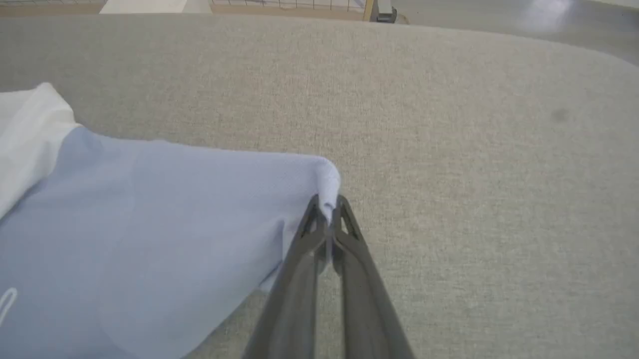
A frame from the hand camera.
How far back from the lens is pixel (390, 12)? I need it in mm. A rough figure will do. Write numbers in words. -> Seven hundred thirty-four millimetres.
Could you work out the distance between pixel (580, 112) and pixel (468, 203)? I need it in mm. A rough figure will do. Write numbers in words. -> One hundred sixty-five millimetres.
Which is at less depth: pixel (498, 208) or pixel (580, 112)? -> Pixel (498, 208).
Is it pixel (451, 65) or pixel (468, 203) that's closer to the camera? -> Pixel (468, 203).
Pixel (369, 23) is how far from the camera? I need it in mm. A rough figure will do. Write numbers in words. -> Two hundred fifty-six millimetres.
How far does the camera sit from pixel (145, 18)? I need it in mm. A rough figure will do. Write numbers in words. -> Two hundred fifty-three millimetres.
